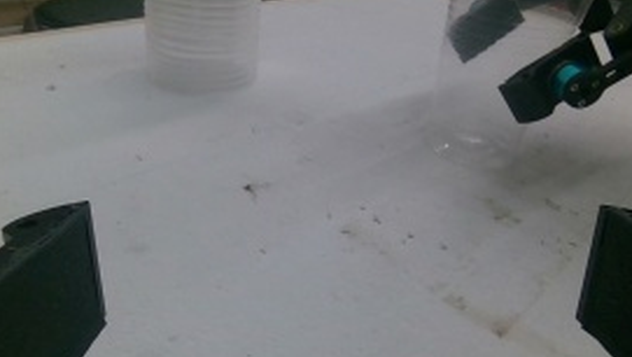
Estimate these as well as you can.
Q1. How far apart are the spot at column 556, row 241 and the spot at column 208, row 36 in real space, point to point?
A1. 213 millimetres

Q2. How far apart are the spot at column 68, row 339 and the spot at column 420, row 344 in real space, point to point?
A2. 120 millimetres

Q3. How far apart are the spot at column 274, row 150 and the spot at column 602, row 353 in real space, point to point?
A3. 169 millimetres

Q4. Can you tell how far the spot at column 274, row 150 is from the camera?
A4. 265 millimetres

Q5. The spot at column 68, row 339: more than 39 millimetres from the lens or not?
A5. Yes

Q6. Identify the one closer to the camera: the spot at column 357, row 178 or the spot at column 602, row 353.
A6. The spot at column 602, row 353

Q7. How far into the scene is the spot at column 420, row 344, counting from the camera?
A7. 166 millimetres

Q8. What's the depth of the spot at column 556, row 241 in this frame?
A8. 227 millimetres

